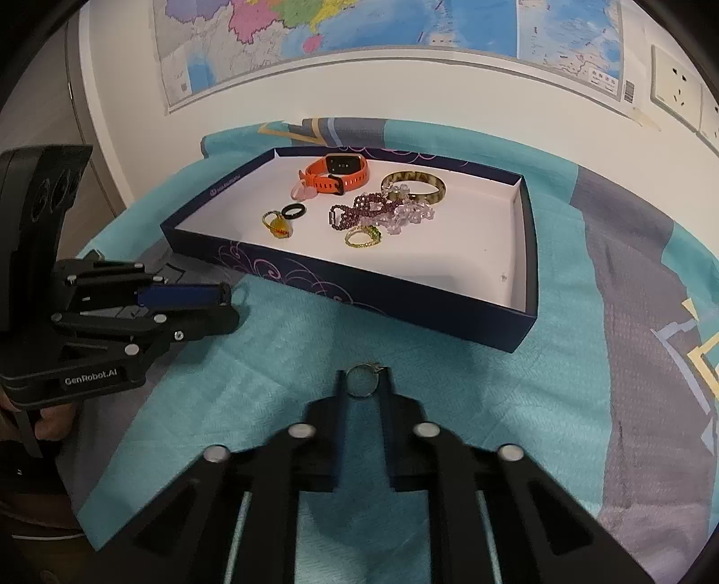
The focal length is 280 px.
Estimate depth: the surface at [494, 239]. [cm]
19.2 centimetres
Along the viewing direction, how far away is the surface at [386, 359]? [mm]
136 millimetres
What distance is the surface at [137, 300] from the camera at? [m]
0.127 metres
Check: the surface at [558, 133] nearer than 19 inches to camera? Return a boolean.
true
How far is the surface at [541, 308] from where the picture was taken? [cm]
14.8 centimetres
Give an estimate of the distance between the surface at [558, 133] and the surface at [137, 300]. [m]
0.432 metres
